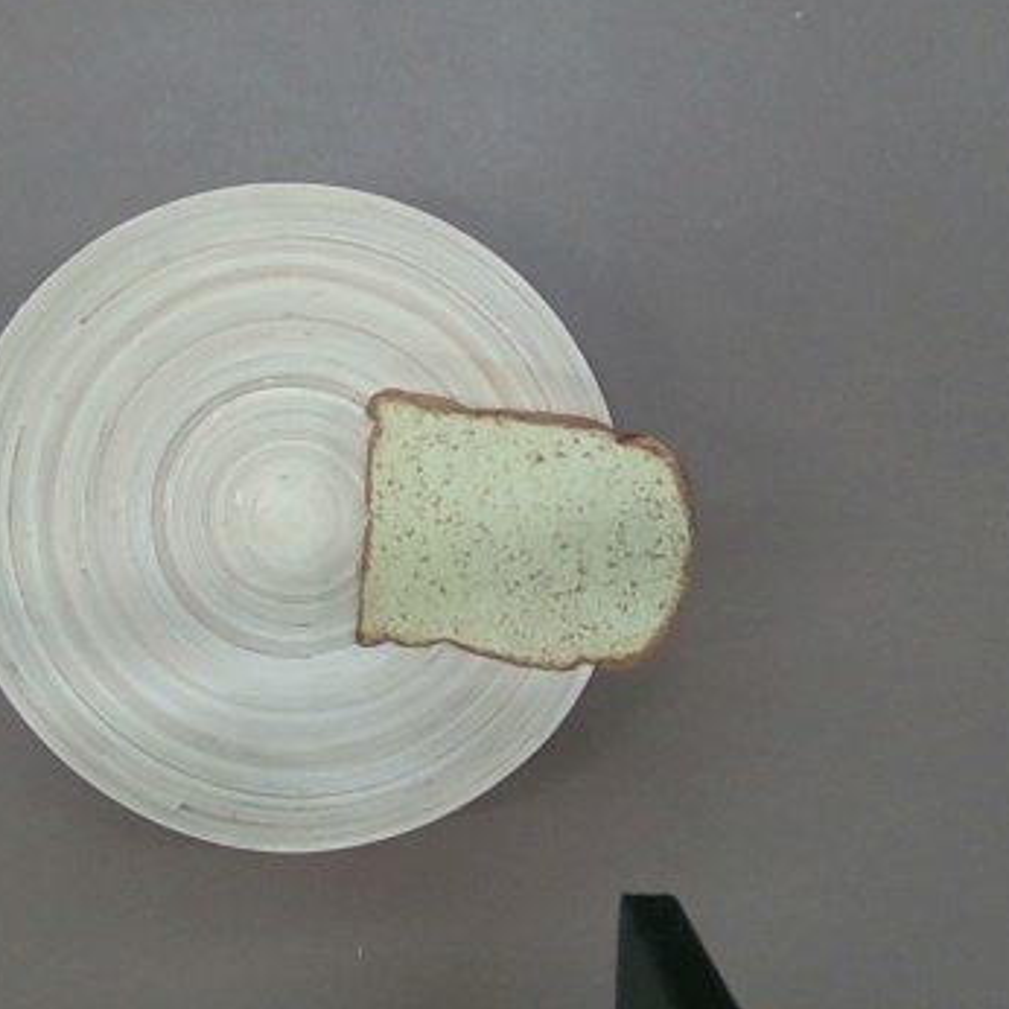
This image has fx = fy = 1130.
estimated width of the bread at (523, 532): 13.9 cm.
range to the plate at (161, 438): 51.8 cm.
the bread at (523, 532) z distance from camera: 48.5 cm.
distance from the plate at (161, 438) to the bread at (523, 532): 16.9 cm.
